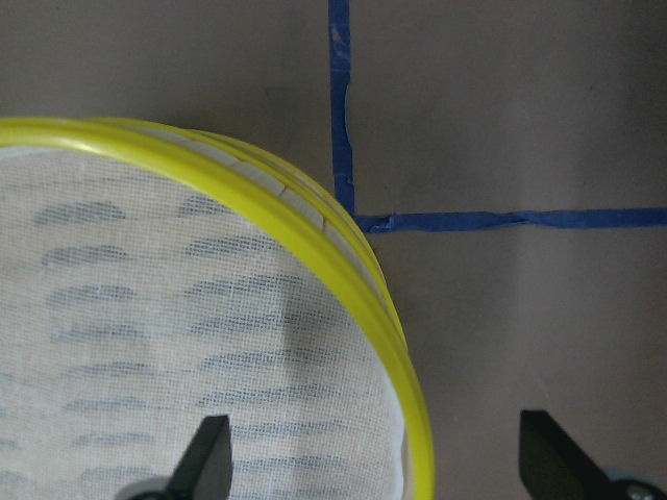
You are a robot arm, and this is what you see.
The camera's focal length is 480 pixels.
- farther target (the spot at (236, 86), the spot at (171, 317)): The spot at (236, 86)
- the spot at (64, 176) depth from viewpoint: 16 centimetres
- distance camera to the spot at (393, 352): 14 centimetres
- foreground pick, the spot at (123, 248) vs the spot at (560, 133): The spot at (123, 248)
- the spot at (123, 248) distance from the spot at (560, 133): 21 centimetres
